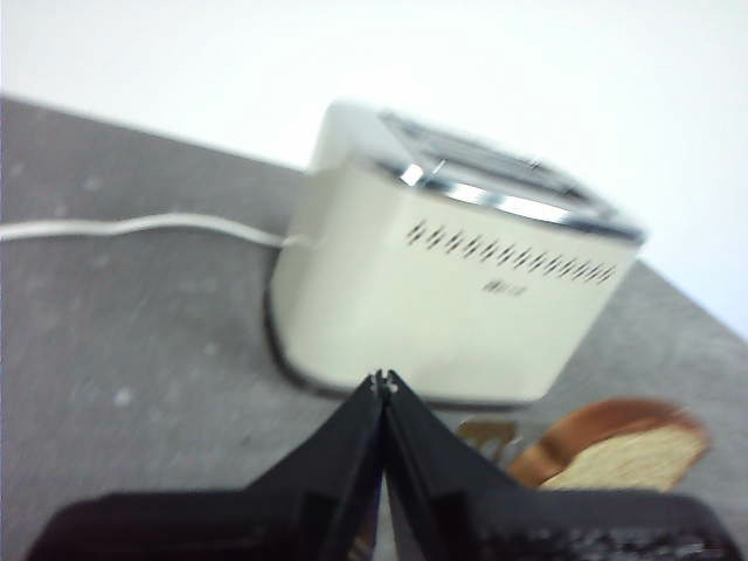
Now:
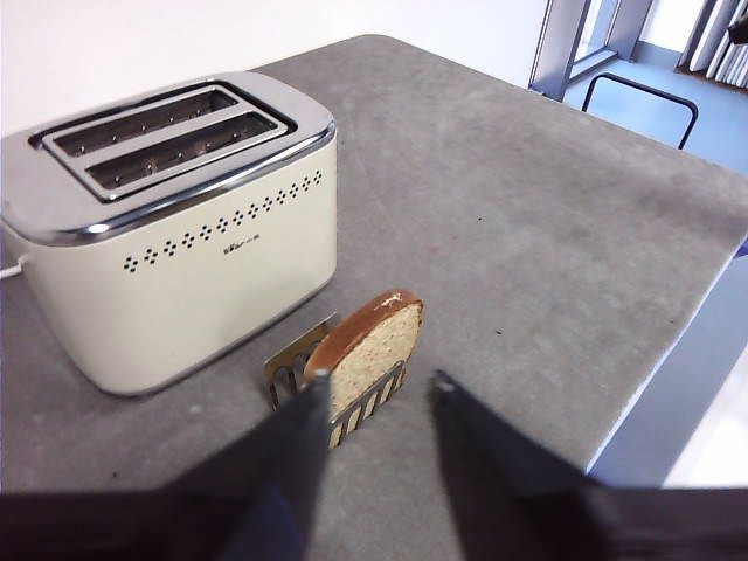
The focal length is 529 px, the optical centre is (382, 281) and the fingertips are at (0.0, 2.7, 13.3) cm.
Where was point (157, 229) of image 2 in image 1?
[457, 217]
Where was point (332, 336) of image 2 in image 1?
[591, 412]
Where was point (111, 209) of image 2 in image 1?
[432, 176]
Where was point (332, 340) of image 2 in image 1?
[593, 415]
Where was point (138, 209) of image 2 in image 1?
[453, 189]
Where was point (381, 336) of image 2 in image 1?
[655, 450]
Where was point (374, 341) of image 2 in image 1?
[644, 450]
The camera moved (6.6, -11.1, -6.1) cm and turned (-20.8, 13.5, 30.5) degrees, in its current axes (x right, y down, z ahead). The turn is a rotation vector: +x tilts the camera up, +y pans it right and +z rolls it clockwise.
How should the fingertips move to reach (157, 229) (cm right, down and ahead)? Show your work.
Same point in image 1: (457, 217)
Lens distortion: small
Without the rotation = (457, 217) rotated by (20.8, -13.5, -30.5) degrees = (234, 12)
Shift in y = 12 − 229 = -217 px
Pixels from centre = 12 − 281 = -269 px
Depth = (focal length × move down − pixels from centre × move ahead) / shift = (529 × (-11.1) − (-269) × (-6.1)) / (-217) = (-5871.9 − 1640.9) / (-217) = -7512.8 / (-217) = 34.6 cm
Right of the camera = (x − centre x) × depth / focal length = (157 − 382) × 34.6 / 529 = -14.7 cm
Down from the camera = (y − centre y) × depth / focal length = (229 − 281) × 34.6 / 529 = -3.4 cm
Offset = (right, down, depth) − fingertips = (-14.7, -3.4, 34.6) − (0.0, 2.7, 13.3) = (-14.7, -6.1, 21.3) cm
Would the fingertips close on that exact spot? no
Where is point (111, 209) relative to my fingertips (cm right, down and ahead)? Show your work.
Same point in image 1: (432, 176)
Lens distortion: small
Without the rotation = (432, 176) rotated by (20.8, -13.5, -30.5) degrees = (181, -23)
Shift in y = -23 − 209 = -232 px
Pixels from centre = -23 − 281 = -304 px
Depth = (focal length × move down − pixels from centre × move ahead) / shift = (529 × (-11.1) − (-304) × (-6.1)) / (-232) = (-5871.9 − 1854.4) / (-232) = -7726.3 / (-232) = 33.3 cm
Right of the camera ≈ -16.9 cm
Down from the camera ≈ -4.5 cm
Offset = (right, down, depth) − fingertips = (-16.9, -4.5, 33.3) − (0.0, 2.7, 13.3) = (-16.9, -7.2, 20.0) cm
Would the fingertips close on that exact spot? no
